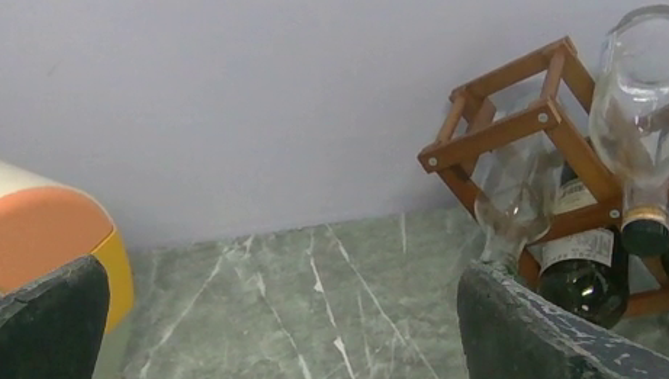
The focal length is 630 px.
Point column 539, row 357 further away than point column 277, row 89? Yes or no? no
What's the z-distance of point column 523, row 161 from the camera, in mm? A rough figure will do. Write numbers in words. five hundred fifty-five millimetres
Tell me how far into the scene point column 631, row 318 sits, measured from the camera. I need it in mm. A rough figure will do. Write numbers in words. six hundred thirty-three millimetres
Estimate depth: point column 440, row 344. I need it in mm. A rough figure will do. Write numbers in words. five hundred ninety-six millimetres
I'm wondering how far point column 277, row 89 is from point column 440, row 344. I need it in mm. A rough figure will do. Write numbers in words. two hundred eighty-nine millimetres
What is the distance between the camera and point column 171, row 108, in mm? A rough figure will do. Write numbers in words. five hundred eighty-six millimetres
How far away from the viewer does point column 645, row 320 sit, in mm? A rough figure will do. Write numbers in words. six hundred thirty-four millimetres
